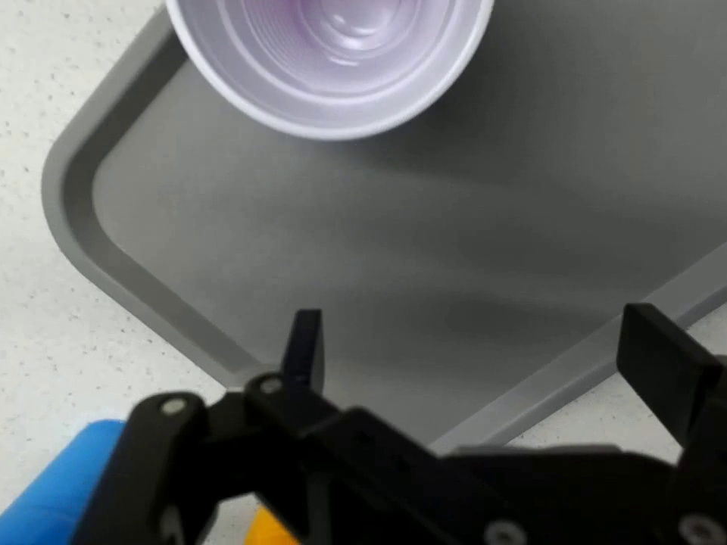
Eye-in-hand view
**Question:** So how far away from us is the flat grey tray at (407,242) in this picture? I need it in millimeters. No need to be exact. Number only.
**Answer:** 309

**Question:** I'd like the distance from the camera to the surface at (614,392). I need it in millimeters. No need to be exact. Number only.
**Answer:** 346

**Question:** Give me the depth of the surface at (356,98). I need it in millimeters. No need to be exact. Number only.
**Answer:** 187

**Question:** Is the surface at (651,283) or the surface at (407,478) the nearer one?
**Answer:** surface at (407,478)

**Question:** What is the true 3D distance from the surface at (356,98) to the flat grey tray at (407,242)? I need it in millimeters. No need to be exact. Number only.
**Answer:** 131

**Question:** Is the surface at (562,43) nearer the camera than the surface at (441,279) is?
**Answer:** Yes.

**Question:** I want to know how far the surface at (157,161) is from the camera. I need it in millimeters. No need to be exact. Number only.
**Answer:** 298

